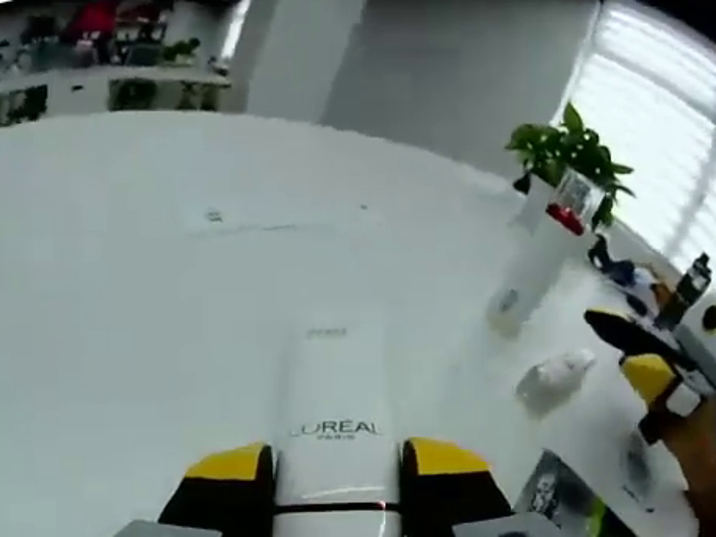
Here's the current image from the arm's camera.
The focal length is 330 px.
Note to self: check how much farther the spot at x=567, y=306 is from the camera than the spot at x=198, y=213.
a) 0.13 meters
b) 0.08 meters
c) 0.05 meters
d) 0.20 meters

a

Note to self: check how much farther the spot at x=408, y=35 is from the camera than the spot at x=566, y=376.
a) 4.72 meters
b) 2.21 meters
c) 1.04 meters
d) 0.48 meters

b

Camera-to-spot at x=488, y=96 range?
a) 2.11 meters
b) 3.06 meters

a

In this image, is the spot at x=251, y=72 over 1 meter away from the camera?
a) No
b) Yes

b

What is the direct line distance between the spot at x=567, y=306 and the spot at x=408, y=35?
a) 2.97 meters
b) 1.40 meters

a

What depth would a depth sensor at the camera report for the spot at x=431, y=28?
a) 0.71 meters
b) 2.27 meters
c) 1.27 meters
d) 4.08 meters

b

